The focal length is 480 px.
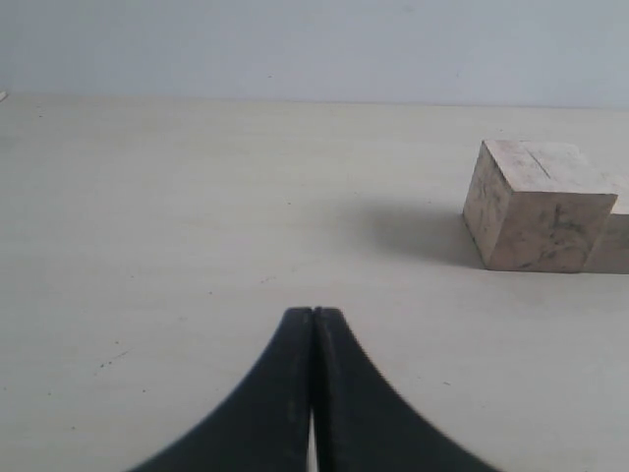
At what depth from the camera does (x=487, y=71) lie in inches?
25.56

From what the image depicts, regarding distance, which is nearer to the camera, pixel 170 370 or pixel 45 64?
pixel 170 370

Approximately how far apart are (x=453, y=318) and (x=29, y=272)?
32.3cm

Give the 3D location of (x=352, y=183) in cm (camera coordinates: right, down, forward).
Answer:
(4.1, -3.2, 49.8)

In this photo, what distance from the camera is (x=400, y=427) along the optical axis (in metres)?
0.07

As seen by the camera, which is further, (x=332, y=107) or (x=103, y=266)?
(x=332, y=107)

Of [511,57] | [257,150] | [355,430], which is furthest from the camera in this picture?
[511,57]

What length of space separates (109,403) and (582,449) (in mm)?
268

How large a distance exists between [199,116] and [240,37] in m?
0.11

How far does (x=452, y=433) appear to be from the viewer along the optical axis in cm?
27.8

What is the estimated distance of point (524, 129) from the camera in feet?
2.03

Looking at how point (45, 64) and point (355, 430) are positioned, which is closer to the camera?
point (355, 430)

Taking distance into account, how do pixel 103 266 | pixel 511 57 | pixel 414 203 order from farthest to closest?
pixel 511 57 → pixel 414 203 → pixel 103 266

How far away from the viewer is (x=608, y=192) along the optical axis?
350 mm

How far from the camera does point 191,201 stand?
1.526 feet

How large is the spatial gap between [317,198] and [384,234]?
0.08 meters

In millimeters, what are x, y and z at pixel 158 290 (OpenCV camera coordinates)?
(-117, 58, 368)

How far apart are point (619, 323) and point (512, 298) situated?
72 mm

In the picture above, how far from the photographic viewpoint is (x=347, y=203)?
0.47 m

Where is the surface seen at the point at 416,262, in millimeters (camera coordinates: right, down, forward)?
(85, 39, 398)

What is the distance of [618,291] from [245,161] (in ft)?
1.20

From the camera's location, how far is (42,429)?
27.7 cm

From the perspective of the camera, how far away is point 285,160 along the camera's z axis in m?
0.54
